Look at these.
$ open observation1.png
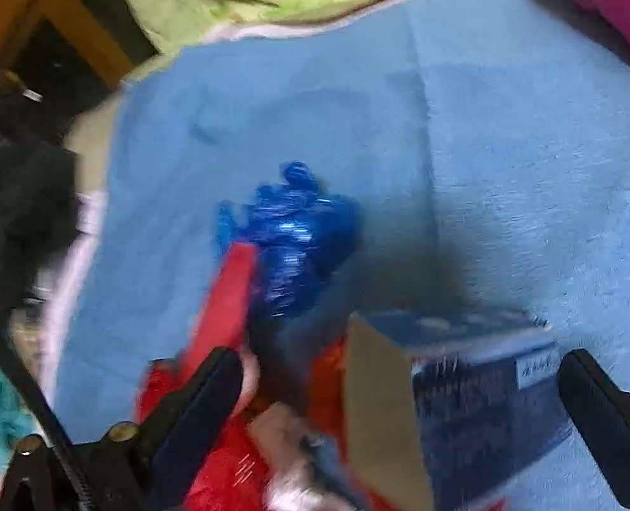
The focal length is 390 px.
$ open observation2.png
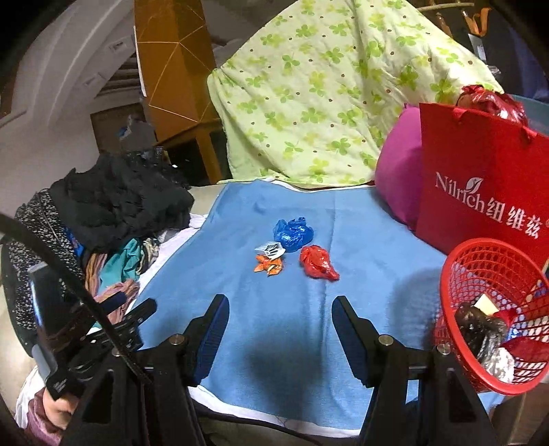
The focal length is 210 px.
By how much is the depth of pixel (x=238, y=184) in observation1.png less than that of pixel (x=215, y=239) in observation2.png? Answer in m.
0.321 m
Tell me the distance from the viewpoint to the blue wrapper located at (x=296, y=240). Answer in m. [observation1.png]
About 0.222 m
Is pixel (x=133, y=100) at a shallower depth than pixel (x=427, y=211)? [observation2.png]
No
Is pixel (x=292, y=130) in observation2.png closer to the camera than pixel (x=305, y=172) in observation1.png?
No
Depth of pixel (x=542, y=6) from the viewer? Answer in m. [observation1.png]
About 0.292 m
